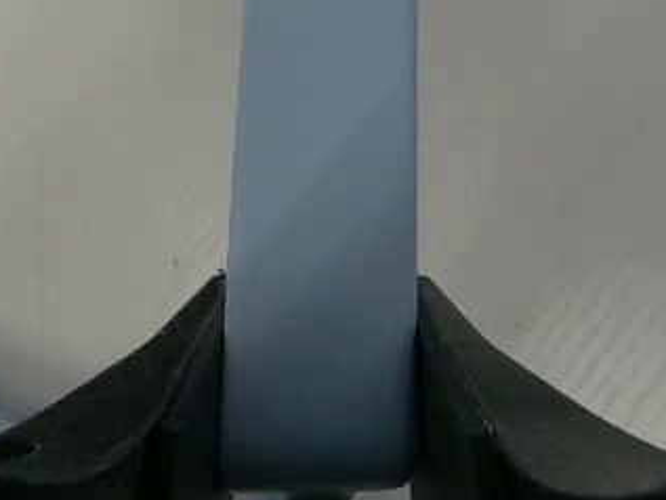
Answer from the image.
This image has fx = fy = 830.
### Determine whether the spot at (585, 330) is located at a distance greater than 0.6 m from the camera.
Nope

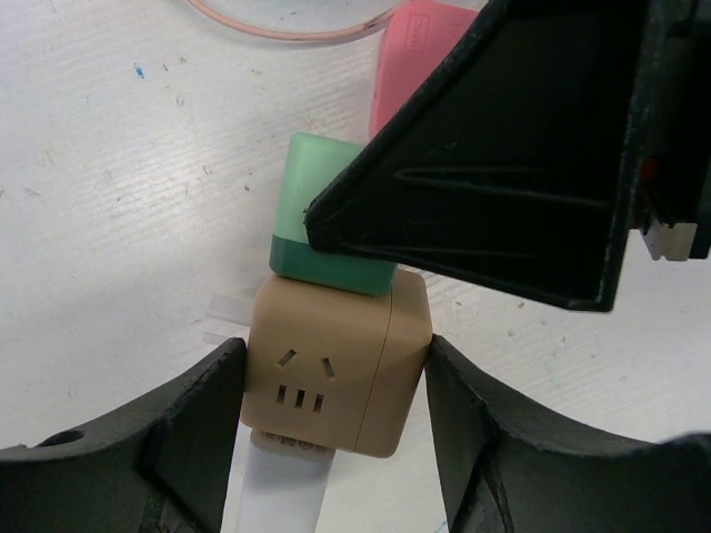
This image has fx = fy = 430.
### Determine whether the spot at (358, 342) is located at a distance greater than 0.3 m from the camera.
Nope

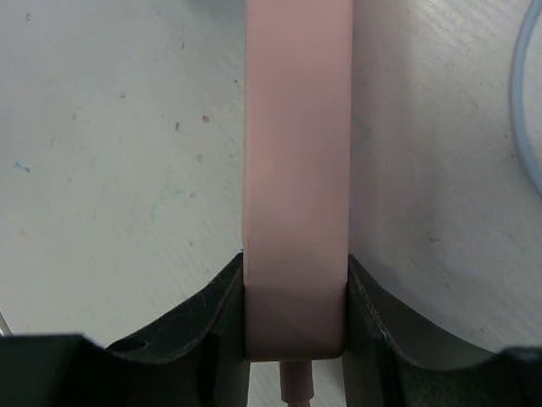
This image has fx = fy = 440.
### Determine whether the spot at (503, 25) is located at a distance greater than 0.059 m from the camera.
Yep

